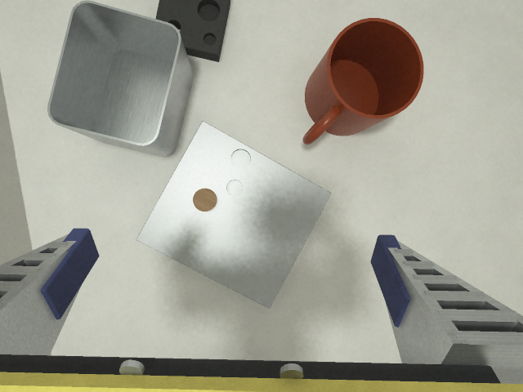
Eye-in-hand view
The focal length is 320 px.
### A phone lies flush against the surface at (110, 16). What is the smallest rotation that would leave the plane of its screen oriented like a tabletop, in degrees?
90

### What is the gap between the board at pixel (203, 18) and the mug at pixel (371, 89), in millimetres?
100

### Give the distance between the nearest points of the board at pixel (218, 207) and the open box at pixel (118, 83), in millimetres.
11

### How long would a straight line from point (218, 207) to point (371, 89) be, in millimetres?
218

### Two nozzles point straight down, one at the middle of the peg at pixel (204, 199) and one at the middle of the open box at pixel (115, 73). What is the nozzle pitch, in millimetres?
123

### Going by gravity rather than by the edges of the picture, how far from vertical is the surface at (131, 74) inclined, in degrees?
90

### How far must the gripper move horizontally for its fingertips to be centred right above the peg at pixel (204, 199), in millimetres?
32

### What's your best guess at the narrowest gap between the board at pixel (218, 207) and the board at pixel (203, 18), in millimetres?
68

